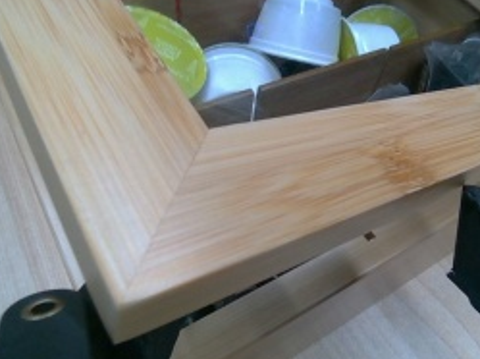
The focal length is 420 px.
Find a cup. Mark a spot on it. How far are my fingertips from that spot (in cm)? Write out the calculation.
Where the fingertips would meet: at (323, 215), depth ≈ 11.2 cm
Cup: at (295, 33), depth ≈ 19.5 cm
Ahead = object depth − fingertip depth = 19.5 − 11.2 = 8.3 cm
Right of the fingertips ≈ -0.6 cm
Down from the fingertips ≈ -7.9 cm
Distance = √(ahead² + right² + down²) = √(8.3² + (-0.6)² + (-7.9)²) = 11.5 cm
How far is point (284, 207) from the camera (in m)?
0.07
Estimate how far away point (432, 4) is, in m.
0.23
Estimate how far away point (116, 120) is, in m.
0.07
